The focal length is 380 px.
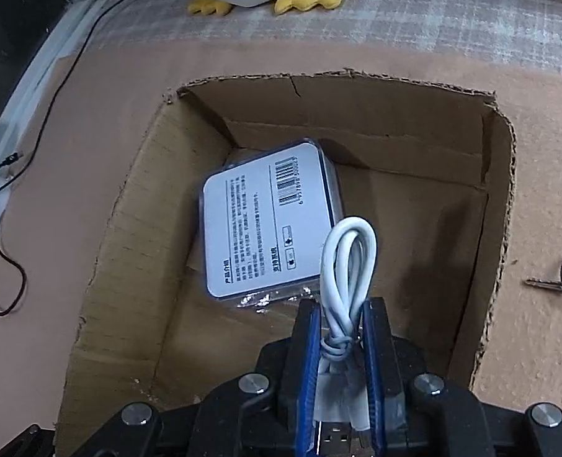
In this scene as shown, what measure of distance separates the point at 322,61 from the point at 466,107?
0.449 ft

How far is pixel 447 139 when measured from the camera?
0.146 m

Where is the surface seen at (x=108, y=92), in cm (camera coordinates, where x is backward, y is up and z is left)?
(-34.3, 13.2, 17.8)

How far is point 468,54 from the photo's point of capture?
19.1 centimetres

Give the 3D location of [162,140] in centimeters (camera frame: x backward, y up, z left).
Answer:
(-19.3, 4.6, 6.4)

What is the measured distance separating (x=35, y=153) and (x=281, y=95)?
37.1 centimetres

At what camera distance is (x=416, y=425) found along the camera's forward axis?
68mm

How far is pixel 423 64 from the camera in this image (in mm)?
201

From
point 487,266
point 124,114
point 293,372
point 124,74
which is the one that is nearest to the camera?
point 293,372

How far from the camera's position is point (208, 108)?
20.7 centimetres

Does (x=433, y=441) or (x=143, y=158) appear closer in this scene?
(x=433, y=441)

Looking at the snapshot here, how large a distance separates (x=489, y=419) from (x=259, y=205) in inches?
5.36

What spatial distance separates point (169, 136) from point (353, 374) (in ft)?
0.499

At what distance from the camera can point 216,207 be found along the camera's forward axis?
19.1 centimetres

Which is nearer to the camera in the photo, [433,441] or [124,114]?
[433,441]

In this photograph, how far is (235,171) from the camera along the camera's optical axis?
193 mm

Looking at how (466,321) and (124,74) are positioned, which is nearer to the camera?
(466,321)

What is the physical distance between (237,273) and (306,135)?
0.077 metres

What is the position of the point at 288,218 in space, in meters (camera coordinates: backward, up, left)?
(-0.171, 0.005, -0.003)

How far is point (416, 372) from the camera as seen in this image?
0.082 metres

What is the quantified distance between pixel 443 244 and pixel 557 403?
0.306 ft

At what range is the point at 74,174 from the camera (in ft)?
1.063

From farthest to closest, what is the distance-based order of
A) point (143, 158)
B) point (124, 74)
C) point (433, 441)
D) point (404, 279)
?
1. point (124, 74)
2. point (143, 158)
3. point (404, 279)
4. point (433, 441)
